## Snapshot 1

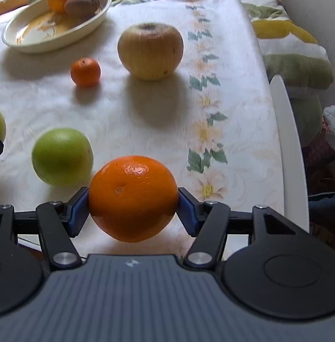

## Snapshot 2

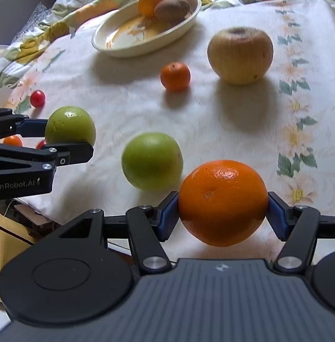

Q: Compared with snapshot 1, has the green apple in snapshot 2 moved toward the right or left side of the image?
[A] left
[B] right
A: B
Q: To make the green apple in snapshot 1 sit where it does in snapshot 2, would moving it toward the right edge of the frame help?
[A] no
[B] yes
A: B
